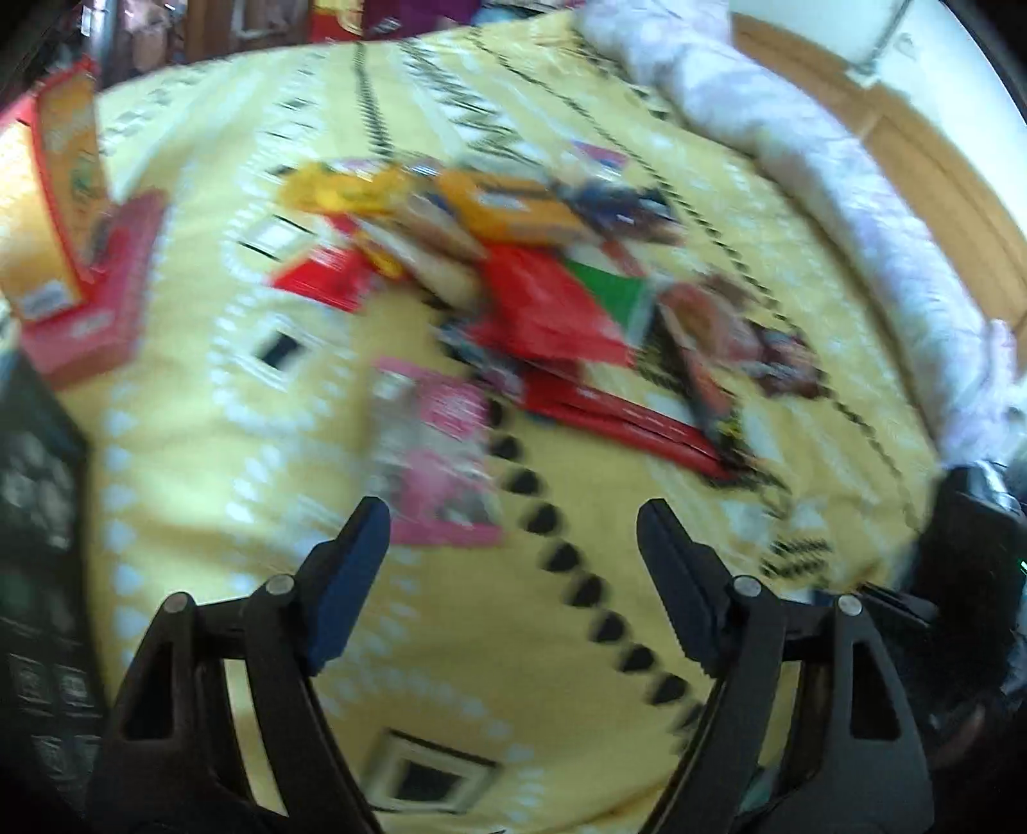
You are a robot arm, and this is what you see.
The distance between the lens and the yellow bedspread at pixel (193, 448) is 126 mm.
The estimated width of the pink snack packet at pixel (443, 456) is 50 mm.
